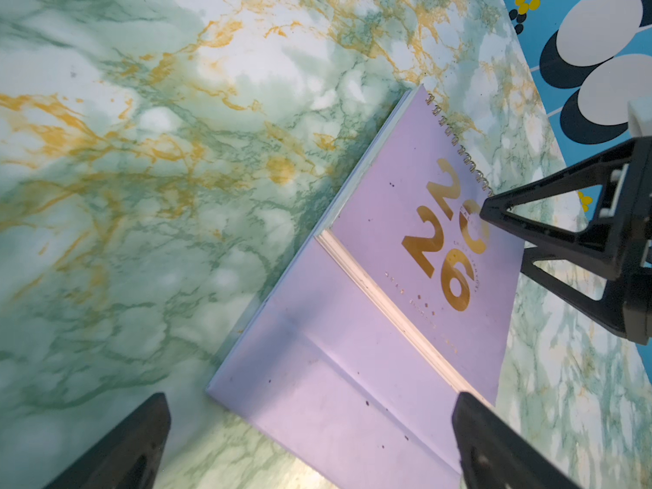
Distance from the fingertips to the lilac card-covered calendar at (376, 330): 2.7 inches.
